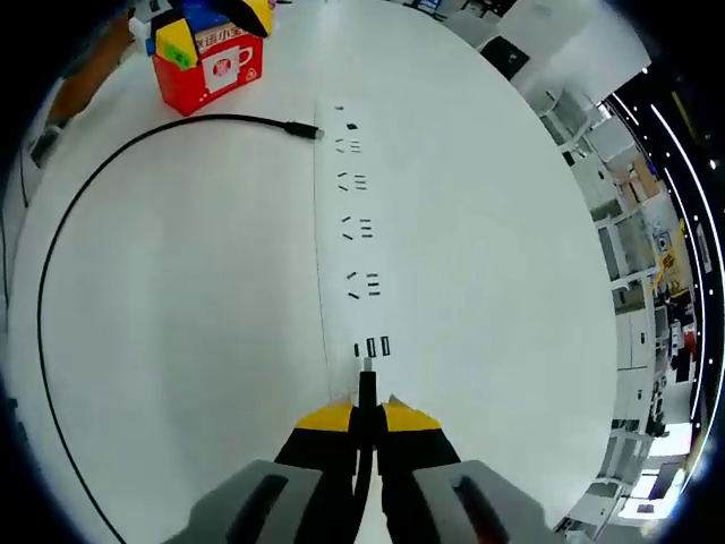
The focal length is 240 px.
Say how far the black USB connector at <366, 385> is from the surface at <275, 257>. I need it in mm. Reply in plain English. Just about 95 mm.
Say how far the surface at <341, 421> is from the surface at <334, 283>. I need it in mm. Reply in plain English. Just about 89 mm.
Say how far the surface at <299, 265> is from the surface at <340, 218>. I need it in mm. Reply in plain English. Just about 45 mm.
